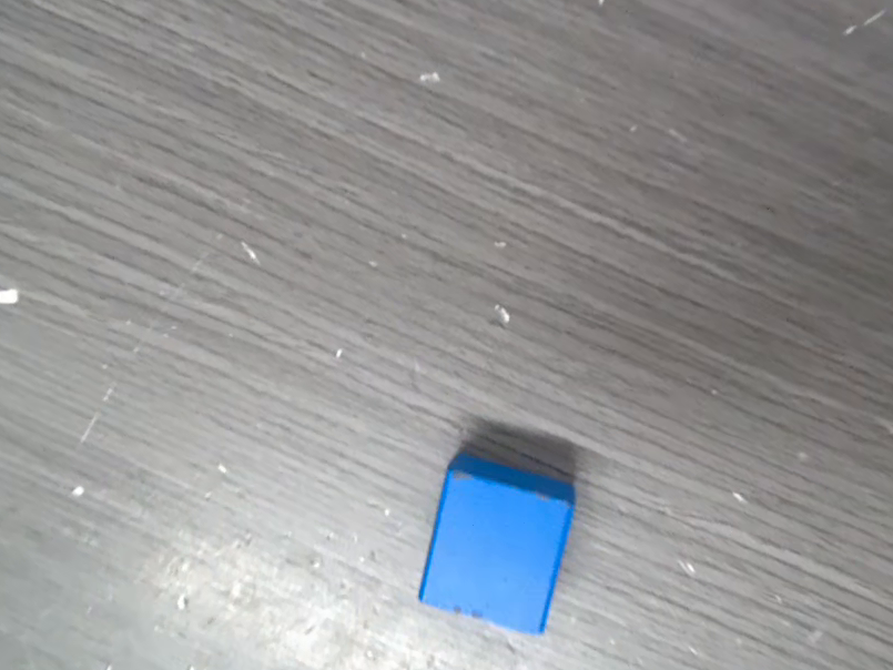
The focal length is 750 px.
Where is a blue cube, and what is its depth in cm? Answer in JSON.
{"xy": [495, 542], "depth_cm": 16.5}
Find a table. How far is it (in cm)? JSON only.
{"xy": [34, 82], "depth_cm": 17.5}
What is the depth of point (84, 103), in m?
0.17
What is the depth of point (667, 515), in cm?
17.7
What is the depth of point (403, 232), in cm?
17.4
